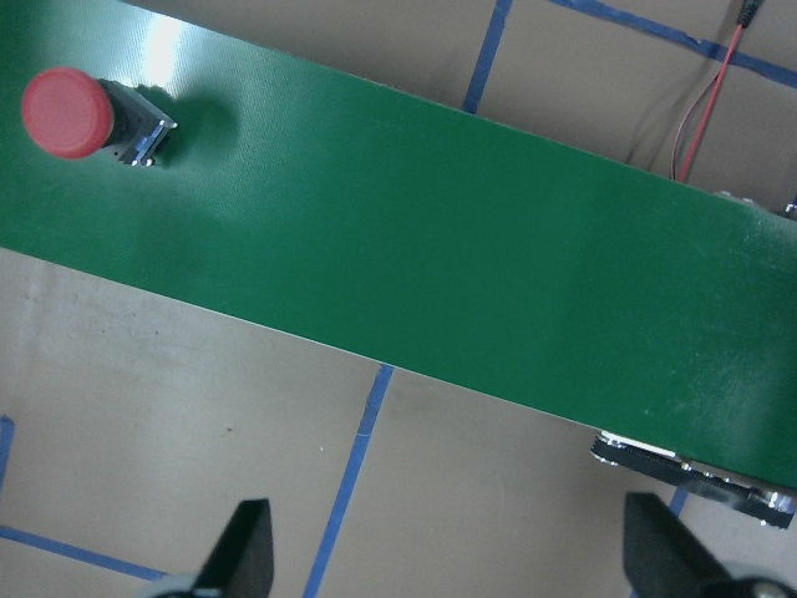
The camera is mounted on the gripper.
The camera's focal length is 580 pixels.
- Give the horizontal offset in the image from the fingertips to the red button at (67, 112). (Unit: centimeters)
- 16.9 cm left.
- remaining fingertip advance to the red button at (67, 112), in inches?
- 4.9 in.
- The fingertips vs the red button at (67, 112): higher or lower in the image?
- Lower.
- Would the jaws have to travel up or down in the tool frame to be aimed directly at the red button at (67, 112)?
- Up.
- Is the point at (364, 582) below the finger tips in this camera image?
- Yes.
